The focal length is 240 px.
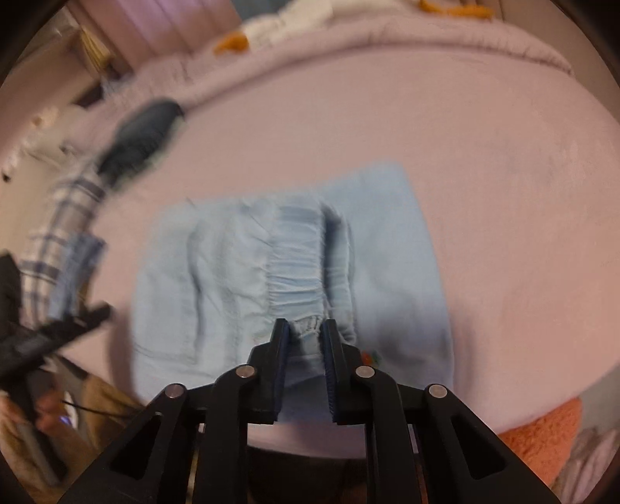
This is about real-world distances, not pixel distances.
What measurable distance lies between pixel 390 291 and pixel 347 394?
102mm

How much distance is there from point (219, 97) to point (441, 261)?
0.651 meters

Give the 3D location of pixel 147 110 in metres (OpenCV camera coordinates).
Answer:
(-0.431, -0.414, 0.435)

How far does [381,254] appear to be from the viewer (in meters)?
0.174

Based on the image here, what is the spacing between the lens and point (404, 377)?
0.424 feet

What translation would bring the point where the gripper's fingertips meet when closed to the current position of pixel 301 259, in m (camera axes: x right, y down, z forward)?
(-0.005, -0.039, 0.016)

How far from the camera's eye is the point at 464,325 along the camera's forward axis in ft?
0.448

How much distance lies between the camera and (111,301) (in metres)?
0.293

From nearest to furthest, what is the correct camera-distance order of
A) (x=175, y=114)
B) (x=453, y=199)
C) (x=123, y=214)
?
(x=453, y=199), (x=123, y=214), (x=175, y=114)

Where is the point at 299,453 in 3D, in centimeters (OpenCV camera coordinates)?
(-0.6, 13.8, 13.4)

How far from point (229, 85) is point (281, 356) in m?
0.657

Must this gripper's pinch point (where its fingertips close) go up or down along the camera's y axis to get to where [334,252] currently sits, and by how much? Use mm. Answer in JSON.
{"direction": "up", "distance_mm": 45}

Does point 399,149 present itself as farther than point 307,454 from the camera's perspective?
Yes

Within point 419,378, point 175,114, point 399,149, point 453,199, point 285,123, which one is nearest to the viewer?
point 419,378

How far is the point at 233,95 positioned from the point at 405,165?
537mm

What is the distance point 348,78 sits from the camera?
0.343 m

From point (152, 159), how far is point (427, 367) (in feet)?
2.041

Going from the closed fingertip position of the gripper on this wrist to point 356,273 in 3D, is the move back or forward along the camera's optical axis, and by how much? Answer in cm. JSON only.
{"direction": "forward", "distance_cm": 4.1}

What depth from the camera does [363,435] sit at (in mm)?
128

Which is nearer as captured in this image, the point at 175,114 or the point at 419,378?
the point at 419,378

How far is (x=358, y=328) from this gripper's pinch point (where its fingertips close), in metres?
0.039

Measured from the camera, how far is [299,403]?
0.142 meters

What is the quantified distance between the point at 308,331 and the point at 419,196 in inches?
6.08

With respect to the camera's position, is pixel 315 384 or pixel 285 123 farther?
pixel 285 123

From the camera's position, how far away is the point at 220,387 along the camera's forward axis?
6.5cm

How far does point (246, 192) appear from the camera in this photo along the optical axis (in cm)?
27.1

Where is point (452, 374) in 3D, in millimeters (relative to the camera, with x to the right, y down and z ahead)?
(95, 72, 124)
